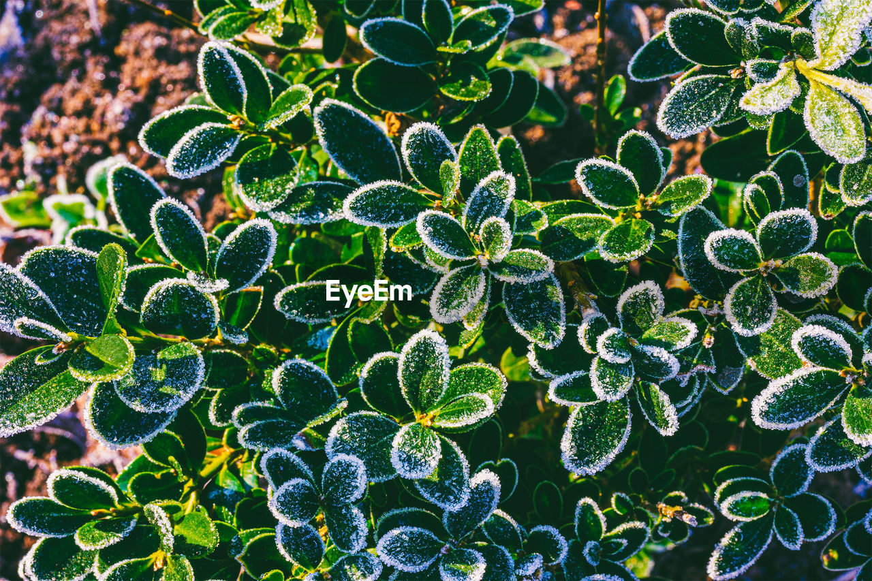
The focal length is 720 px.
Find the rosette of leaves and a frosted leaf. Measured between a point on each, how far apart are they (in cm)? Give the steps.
Rosette of leaves: at (620, 379), depth ≈ 16.4 cm
Frosted leaf: at (797, 398), depth ≈ 16.5 cm
Difference in the image plane ≈ 4.1 cm
Depth difference = 16.5 - 16.4 = 0.1 cm
Distance = √(difference in the image plane² + depth difference²) = √(4.1² + 0.1²) = 4.1 cm
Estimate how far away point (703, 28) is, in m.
0.18
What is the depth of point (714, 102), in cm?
17.8
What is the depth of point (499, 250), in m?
0.16
